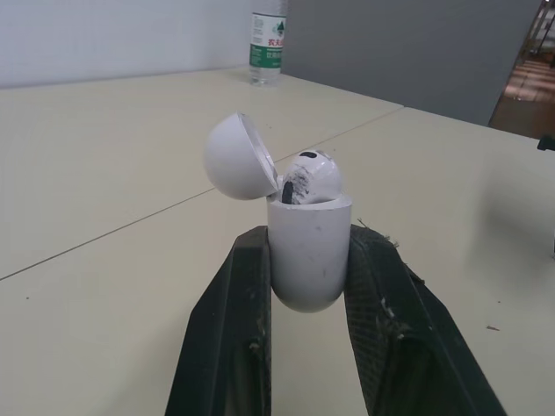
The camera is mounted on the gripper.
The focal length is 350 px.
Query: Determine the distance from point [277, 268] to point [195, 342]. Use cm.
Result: 2.7 centimeters
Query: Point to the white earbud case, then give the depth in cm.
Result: [308, 252], 7.6 centimeters
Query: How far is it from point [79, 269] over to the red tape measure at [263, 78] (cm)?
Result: No red tape measure visible
